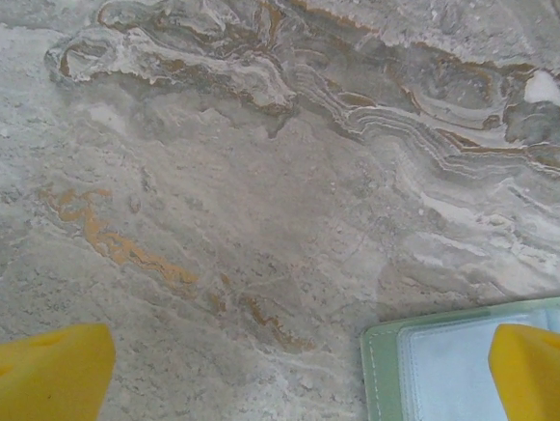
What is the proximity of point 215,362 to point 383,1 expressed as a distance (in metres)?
0.177

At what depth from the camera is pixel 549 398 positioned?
0.233 ft

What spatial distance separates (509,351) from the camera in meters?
0.084

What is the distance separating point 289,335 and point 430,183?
0.089 meters

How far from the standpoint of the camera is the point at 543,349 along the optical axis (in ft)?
0.239

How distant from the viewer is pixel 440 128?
169 mm

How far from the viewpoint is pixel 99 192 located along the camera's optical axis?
0.155 metres

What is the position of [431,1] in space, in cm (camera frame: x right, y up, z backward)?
(7.4, 10.2, -17.8)

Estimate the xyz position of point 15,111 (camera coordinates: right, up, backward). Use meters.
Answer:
(-0.108, 0.040, -0.157)

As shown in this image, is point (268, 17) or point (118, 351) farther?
point (268, 17)

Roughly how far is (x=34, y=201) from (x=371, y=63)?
15.5cm

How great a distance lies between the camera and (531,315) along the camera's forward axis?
0.160m

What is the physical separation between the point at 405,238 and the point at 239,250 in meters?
0.071

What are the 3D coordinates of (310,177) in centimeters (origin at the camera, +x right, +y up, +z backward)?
(1.3, 1.4, -16.2)

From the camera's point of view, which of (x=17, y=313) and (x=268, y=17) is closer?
(x=17, y=313)

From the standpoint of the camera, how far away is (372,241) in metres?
0.160

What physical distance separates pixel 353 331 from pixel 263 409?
1.83 inches

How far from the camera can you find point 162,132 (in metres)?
0.160

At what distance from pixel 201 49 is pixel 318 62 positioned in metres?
0.052

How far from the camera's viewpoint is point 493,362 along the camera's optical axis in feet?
0.298
